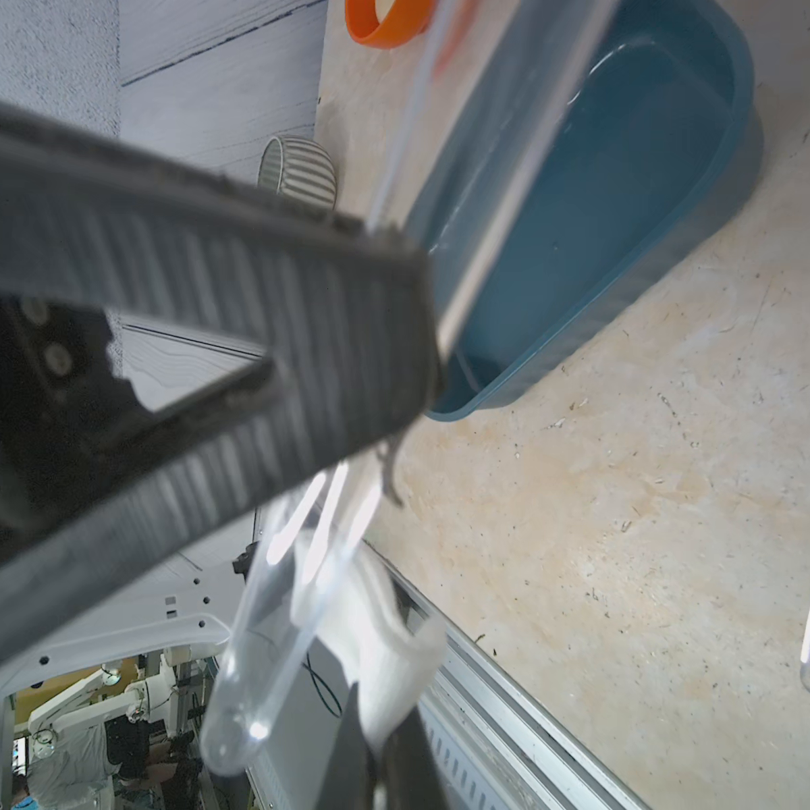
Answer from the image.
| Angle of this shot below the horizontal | 39° |
